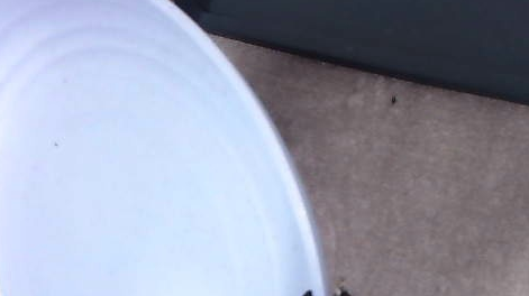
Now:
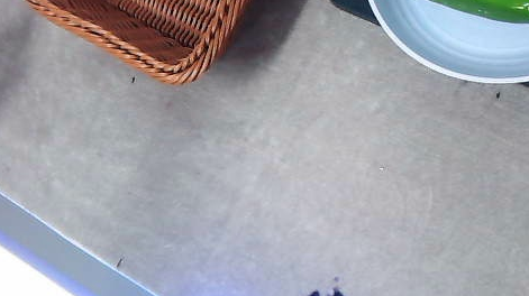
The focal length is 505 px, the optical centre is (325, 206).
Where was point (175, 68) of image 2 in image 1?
out of view
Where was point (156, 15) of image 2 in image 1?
out of view
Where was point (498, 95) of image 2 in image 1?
[393, 100]
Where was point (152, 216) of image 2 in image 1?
out of view
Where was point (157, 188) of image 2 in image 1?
hidden
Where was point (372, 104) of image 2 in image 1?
hidden
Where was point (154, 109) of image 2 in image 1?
hidden
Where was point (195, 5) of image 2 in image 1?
hidden
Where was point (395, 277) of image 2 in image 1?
out of view
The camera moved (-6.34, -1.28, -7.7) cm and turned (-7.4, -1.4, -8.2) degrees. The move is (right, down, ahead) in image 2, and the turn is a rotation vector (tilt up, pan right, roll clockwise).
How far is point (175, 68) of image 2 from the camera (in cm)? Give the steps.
In image 1: out of view, so can't triangulate
Depth ≈ 34.8 cm
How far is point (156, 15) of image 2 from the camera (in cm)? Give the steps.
In image 1: out of view, so can't triangulate
Depth ≈ 42.5 cm
